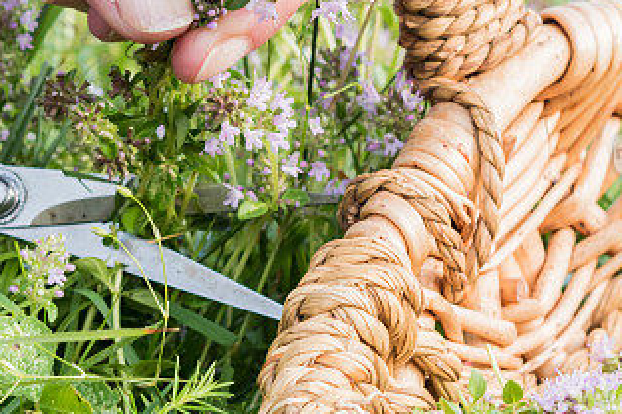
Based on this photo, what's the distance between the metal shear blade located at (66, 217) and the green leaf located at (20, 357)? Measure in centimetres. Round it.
around 4 cm
